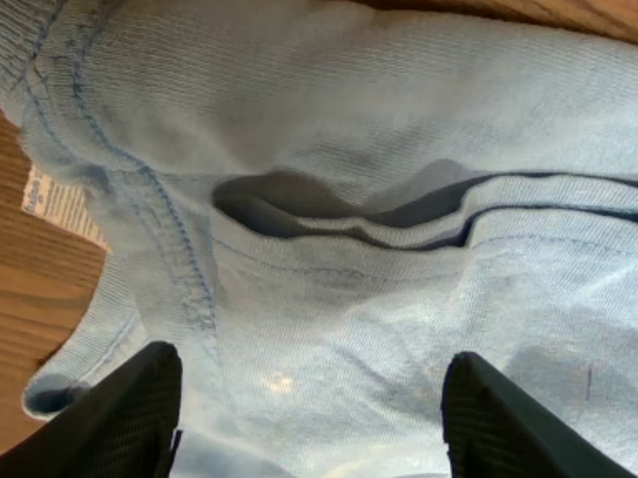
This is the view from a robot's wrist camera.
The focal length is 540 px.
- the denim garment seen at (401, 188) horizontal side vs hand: Right.
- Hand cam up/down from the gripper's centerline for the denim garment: Up.
